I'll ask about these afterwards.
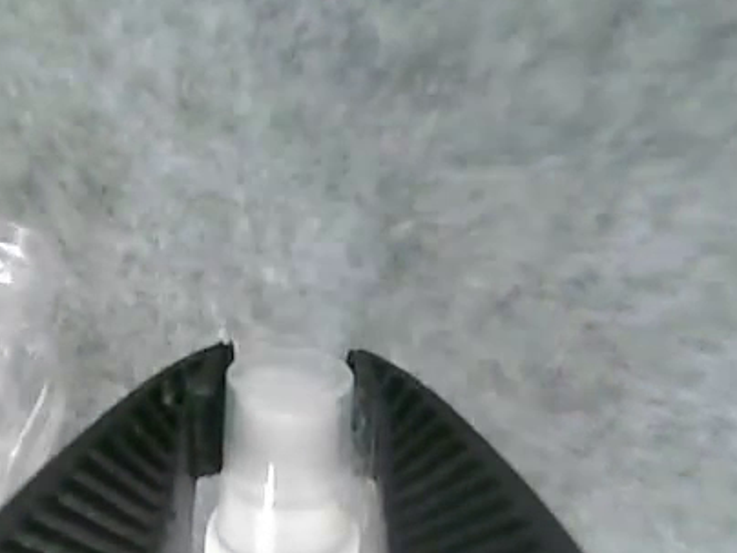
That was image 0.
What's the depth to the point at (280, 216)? approximately 162 millimetres
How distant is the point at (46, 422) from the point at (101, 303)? approximately 32 millimetres
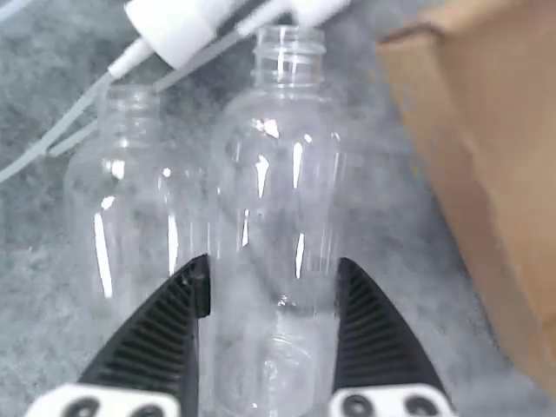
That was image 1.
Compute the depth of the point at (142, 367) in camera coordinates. approximately 87 millimetres
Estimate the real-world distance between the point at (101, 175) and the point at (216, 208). approximately 49 millimetres
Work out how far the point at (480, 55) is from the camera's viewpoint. approximately 151 millimetres
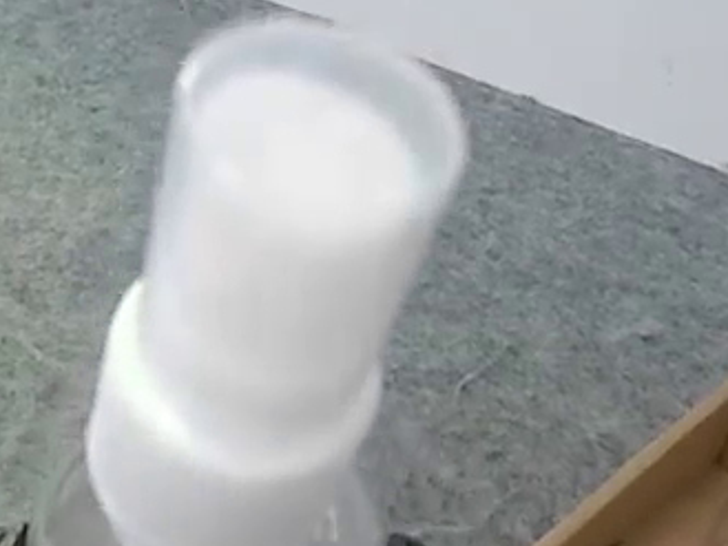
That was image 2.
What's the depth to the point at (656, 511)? approximately 333 millimetres
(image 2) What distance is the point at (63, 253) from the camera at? approximately 391 millimetres
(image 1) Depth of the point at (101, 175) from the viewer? approximately 157 millimetres
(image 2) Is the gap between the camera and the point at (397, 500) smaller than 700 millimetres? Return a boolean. true
